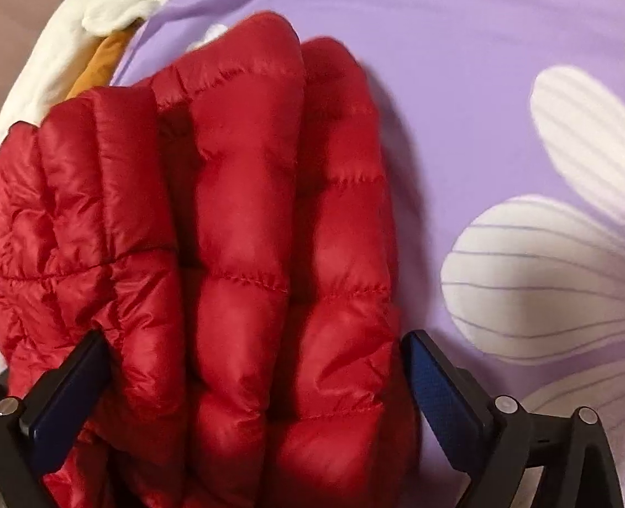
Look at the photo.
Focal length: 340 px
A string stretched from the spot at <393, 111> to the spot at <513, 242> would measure 9.3 cm.
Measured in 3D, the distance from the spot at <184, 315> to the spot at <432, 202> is 10.6 cm.
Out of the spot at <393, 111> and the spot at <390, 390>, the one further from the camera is the spot at <393, 111>.
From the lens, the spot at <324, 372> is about 9.5 cm away.
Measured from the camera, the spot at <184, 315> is 10.5 cm away.
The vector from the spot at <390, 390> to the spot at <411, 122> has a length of 12.2 cm.
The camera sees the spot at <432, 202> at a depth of 13.6 cm.
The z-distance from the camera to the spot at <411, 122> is 15.5 cm.
